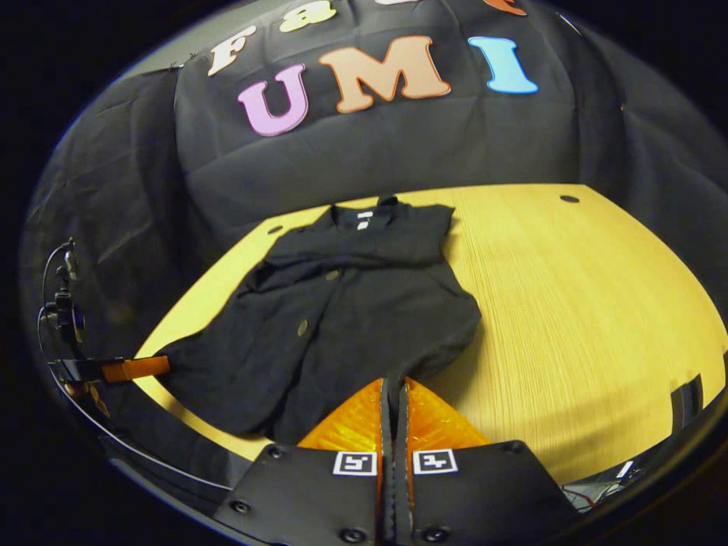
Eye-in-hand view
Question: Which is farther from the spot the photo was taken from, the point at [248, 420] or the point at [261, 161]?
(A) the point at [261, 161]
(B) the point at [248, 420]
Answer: A

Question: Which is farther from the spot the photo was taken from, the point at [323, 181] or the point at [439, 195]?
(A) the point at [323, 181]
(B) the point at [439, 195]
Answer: A

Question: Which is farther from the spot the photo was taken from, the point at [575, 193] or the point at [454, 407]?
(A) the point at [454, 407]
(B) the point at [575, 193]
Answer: B

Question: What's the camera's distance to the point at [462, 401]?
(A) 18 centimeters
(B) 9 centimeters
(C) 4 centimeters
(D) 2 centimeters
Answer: A

